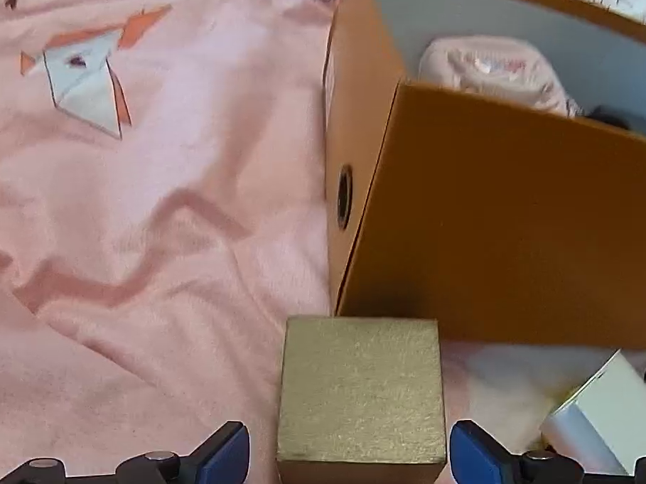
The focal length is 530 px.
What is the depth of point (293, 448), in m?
0.177
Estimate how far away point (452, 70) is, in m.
0.307
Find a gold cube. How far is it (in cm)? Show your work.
Location: (362, 400)
Edge pixels: (279, 404), (443, 409)
Span in pixels = sqrt((443 - 279)**2 + (409 - 404)**2) = 164 px
Actual span ~ 5.9 cm
Distance = focal length * actual span / span in pixels = 530 * 5.9 / 164 = 19.1 cm
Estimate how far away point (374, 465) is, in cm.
17.7
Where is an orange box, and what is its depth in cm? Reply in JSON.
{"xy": [561, 229], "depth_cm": 18.6}
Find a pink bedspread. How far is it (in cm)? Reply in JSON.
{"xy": [28, 186], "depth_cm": 22.8}
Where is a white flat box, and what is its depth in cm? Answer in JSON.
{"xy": [624, 421], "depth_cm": 19.8}
